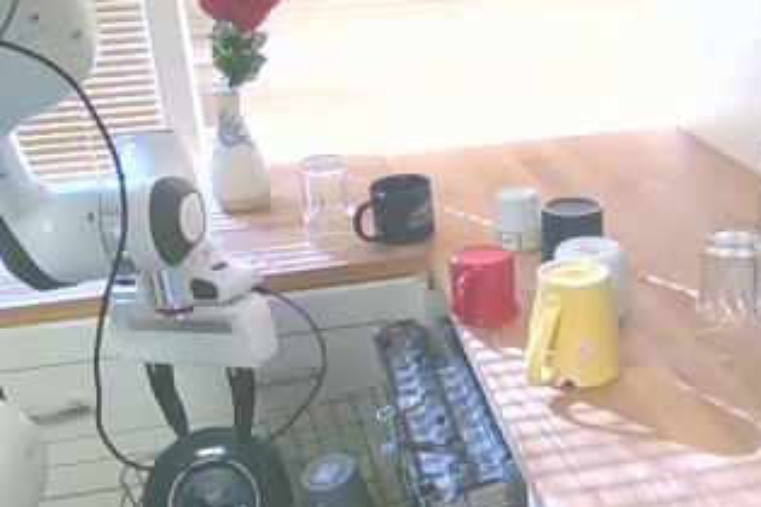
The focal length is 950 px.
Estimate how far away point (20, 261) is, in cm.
87.6
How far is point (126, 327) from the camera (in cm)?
105.3
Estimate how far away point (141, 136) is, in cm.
94.0
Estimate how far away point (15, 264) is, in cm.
87.7
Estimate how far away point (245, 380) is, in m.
1.04
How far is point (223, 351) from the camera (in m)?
1.01
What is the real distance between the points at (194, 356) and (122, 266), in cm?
16.9
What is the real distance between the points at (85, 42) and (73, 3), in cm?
3.0
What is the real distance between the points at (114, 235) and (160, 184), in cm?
6.3
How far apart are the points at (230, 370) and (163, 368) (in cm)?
9.3
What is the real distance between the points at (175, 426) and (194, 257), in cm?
22.0
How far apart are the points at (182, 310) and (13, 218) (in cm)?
20.4
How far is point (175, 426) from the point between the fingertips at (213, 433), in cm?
4.6
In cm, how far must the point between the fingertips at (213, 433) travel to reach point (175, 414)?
4.9
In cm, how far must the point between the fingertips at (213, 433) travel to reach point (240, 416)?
6.1
